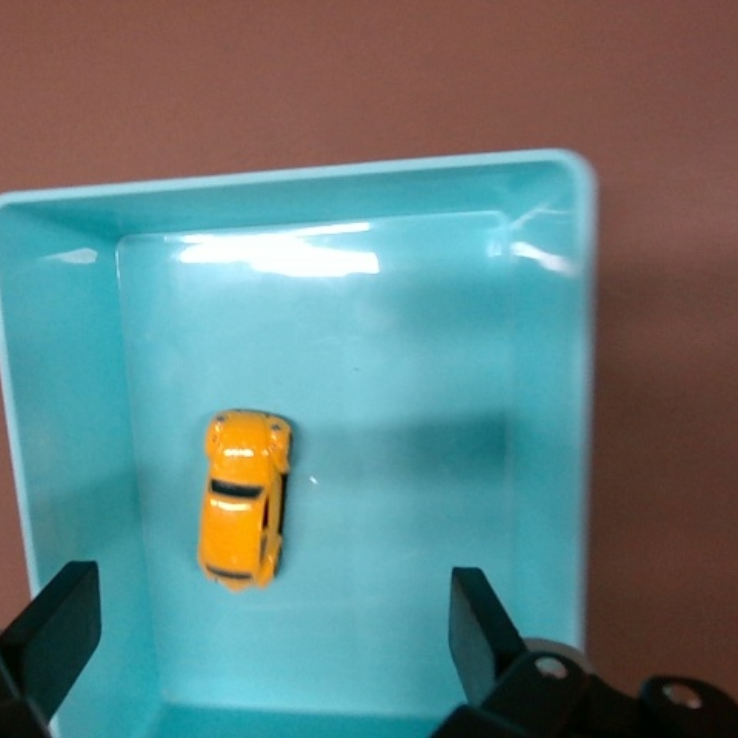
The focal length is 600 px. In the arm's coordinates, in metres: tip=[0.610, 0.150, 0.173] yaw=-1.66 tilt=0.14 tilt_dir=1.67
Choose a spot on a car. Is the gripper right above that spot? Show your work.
Car: at (243, 495)
Where the gripper would land: (340, 447)
Offset right in the picture: about -0.050 m
Offset up in the picture: about -0.020 m
Picture right, in the arm's axes = (cos(yaw), sin(yaw)) = (cos(-1.66), sin(-1.66)) = (-0.089, -0.996)
Picture up, in the arm's axes = (-sin(yaw), cos(yaw)) = (0.996, -0.089)
Move = offset right * picture right + offset up * picture up = -0.050 * (-0.089, -0.996) + (-0.020) * (0.996, -0.089) = (-0.015, 0.052) m
Goal = tip + move = (0.610, 0.150) + (-0.015, 0.052) = (0.595, 0.202) m
Length of the move = sqrt((-0.015)^2 + 0.052^2) = 0.054 m
Lined up (within 0.02 m)? 0.054 >= 0.02, so no
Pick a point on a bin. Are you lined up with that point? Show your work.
Bin: at (49, 431)
Where the gripper would land: (340, 447)
Offset right in the picture: about -0.131 m
Offset up in the picture: about 0.024 m
Picture right, in the arm's axes = (cos(yaw), sin(yaw)) = (cos(-1.66), sin(-1.66)) = (-0.089, -0.996)
Picture up, in the arm's axes = (-sin(yaw), cos(yaw)) = (0.996, -0.089)
Move = offset right * picture right + offset up * picture up = -0.131 * (-0.089, -0.996) + 0.024 * (0.996, -0.089) = (0.036, 0.128) m
Goal = tip + move = (0.610, 0.150) + (0.036, 0.128) = (0.646, 0.278) m
Length of the move = sqrt(0.036^2 + 0.128^2) = 0.133 m
Lined up (within 0.02 m)? 0.133 >= 0.02, so no
